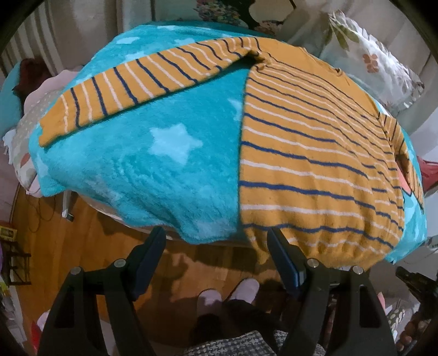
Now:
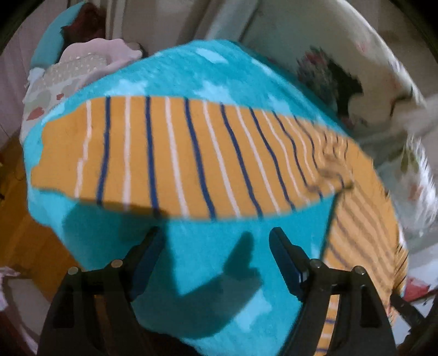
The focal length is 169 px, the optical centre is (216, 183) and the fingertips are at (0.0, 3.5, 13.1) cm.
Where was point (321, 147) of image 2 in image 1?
[222, 47]
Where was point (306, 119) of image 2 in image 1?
[208, 40]
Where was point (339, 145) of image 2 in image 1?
[246, 42]
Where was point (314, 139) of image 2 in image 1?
[213, 46]
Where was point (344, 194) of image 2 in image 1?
[258, 66]
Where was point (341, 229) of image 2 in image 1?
[263, 86]
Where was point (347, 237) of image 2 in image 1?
[276, 91]
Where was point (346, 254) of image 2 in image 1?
[281, 101]
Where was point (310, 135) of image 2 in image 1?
[208, 45]
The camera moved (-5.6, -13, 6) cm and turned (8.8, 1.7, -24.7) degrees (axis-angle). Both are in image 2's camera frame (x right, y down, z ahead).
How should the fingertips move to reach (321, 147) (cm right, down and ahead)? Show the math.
Same point in image 1: (222, 47)
Lens distortion: noticeable, but triangulation still works here
Corrected for the turn = (222, 47) rotated by (-8.8, -1.7, 24.7) degrees = (262, 97)
Parallax in x = 262 - 321 = -59 px
Pixels from centre = 262 - 216 = 46 px
Depth = (focal length * move right - pixels from centre * move ahead) / parallax = (169 * (-5.6) - 46 * 6) / (-59) = (-946.4 - 276) / (-59) = -1222.4 / (-59) = 20.7 cm
Right of the camera: about 15.2 cm
Down from the camera: about -5.2 cm
From the fingertips = (right, down, depth) - fingertips = (15.2, -5.2, 20.7) - (0.0, 3.5, 13.1) = (15.2, -8.7, 7.6) cm
Between the fingers? no
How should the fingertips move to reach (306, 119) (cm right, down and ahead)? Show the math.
Same point in image 1: (208, 40)
Lens distortion: noticeable, but triangulation still works here
Corrected for the turn = (208, 40) rotated by (-8.8, -1.7, 24.7) degrees = (253, 87)
Parallax in x = 253 - 306 = -53 px
Pixels from centre = 253 - 216 = 37 px
Depth = (focal length * move right - pixels from centre * move ahead) / parallax = (169 * (-5.6) - 37 * 6) / (-53) = (-946.4 - 222) / (-53) = -1168.4 / (-53) = 22.0 cm
Right of the camera: about 13.7 cm
Down from the camera: about -9.8 cm
From the fingertips = (right, down, depth) - fingertips = (13.7, -9.8, 22.0) - (0.0, 3.5, 13.1) = (13.7, -13.3, 8.9) cm
Between the fingers? no
